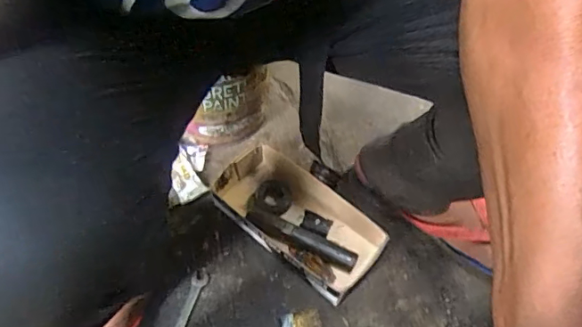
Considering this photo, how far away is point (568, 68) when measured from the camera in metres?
0.256

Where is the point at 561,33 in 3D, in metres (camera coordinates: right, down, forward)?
(0.134, -0.064, 0.258)

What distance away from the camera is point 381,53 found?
0.480 m

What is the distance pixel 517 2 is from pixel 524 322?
0.161 meters

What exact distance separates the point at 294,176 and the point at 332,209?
0.072m

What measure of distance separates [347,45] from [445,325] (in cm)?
39.3

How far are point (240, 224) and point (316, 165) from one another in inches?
5.45

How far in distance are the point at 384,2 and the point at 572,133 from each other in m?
0.248

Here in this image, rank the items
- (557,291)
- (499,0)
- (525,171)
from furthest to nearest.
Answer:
(499,0) → (525,171) → (557,291)

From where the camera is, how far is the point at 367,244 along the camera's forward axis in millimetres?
715

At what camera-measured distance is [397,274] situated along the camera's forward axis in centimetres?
69.6

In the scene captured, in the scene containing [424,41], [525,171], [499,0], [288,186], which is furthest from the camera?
[288,186]

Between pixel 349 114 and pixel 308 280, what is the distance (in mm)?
290

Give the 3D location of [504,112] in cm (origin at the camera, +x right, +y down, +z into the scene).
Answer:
(11.2, -2.7, 27.3)

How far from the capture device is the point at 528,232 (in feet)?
0.794

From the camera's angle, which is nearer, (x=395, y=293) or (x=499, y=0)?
(x=499, y=0)

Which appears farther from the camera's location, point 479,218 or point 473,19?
point 479,218

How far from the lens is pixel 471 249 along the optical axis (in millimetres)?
683

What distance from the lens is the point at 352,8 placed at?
1.514 feet

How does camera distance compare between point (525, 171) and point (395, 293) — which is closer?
point (525, 171)

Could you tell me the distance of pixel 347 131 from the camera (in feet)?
2.694

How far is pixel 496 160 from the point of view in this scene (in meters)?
0.274

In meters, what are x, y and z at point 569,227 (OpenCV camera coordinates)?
(0.126, 0.029, 0.234)
